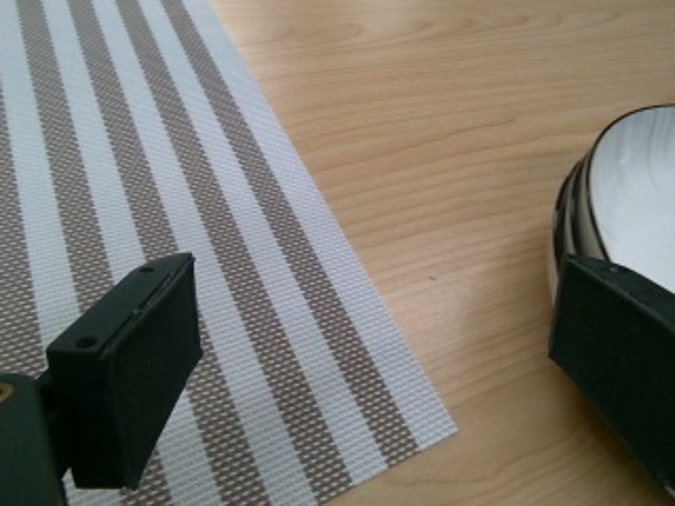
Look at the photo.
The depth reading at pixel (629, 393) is 7.6 cm.
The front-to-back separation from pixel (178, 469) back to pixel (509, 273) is 6.3 cm.
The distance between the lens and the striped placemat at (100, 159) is 17.6 cm.
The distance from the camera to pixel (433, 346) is 15.8 cm.
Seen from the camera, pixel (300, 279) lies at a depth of 16.2 cm.
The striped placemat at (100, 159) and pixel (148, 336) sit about 12.8 cm from each other.
